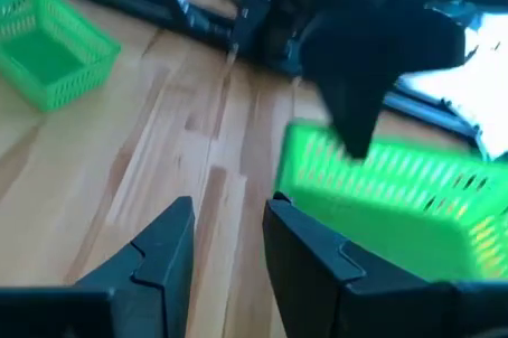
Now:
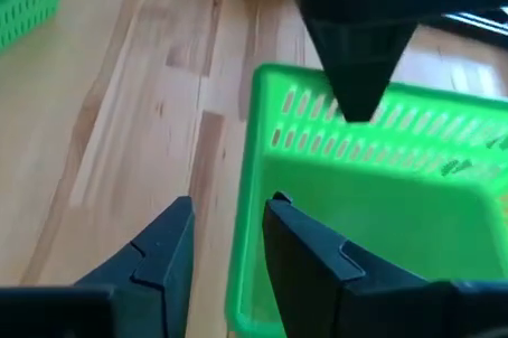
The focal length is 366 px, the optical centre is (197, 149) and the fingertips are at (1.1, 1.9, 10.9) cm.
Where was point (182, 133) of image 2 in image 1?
[195, 180]
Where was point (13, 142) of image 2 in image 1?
[65, 175]
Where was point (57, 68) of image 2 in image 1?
[101, 124]
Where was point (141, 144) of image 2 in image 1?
[162, 186]
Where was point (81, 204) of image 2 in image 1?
[113, 225]
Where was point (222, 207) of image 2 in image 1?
[224, 238]
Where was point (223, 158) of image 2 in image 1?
[225, 201]
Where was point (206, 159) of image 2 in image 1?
[212, 201]
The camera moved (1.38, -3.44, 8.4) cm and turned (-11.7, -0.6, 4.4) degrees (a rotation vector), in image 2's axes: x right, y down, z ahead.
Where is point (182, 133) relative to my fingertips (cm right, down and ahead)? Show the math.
Same point in image 1: (195, 180)
Lens distortion: small
Without the rotation = (195, 180) rotated by (11.7, 0.6, -4.4) degrees = (198, 105)
Shift in y = 105 - 133 = -28 px
Pixels from centre = 105 - 149 = -44 px
Depth = (focal length * move down - pixels from centre * move ahead) / shift = (366 * (-3.44) - (-44) * 8.4) / (-28) = (-1259.04 - (-369.6)) / (-28) = -889.44 / (-28) = 31.8 cm
Right of the camera = (x - centre x) * depth / focal length = (182 - 197) * 31.8 / 366 = -1.3 cm
Down from the camera = (y - centre y) * depth / focal length = (133 - 149) * 31.8 / 366 = -1.4 cm
Offset = (right, down, depth) - fingertips = (-1.3, -1.4, 31.8) - (1.1, 1.9, 10.9) = (-2.4, -3.3, 20.9) cm
Between the fingers? no
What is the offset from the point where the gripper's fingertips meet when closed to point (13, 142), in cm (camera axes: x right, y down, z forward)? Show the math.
Same point in image 1: (65, 175)
Lens distortion: small
Without the rotation = (65, 175) rotated by (11.7, 0.6, -4.4) degrees = (68, 110)
Shift in x = 68 - 13 = 55 px
Pixels from centre = 68 - 197 = -129 px
Depth = (focal length * move right - pixels from centre * move ahead) / shift = (366 * 1.38 - (-129) * 8.4) / 55 = (505.08 - (-1083.6)) / 55 = 1588.68 / 55 = 28.9 cm
Right of the camera ≈ -14.7 cm
Down from the camera ≈ -0.5 cm
Offset = (right, down, depth) - fingertips = (-14.7, -0.5, 28.9) - (1.1, 1.9, 10.9) = (-15.8, -2.4, 18.0) cm
Between the fingers? no
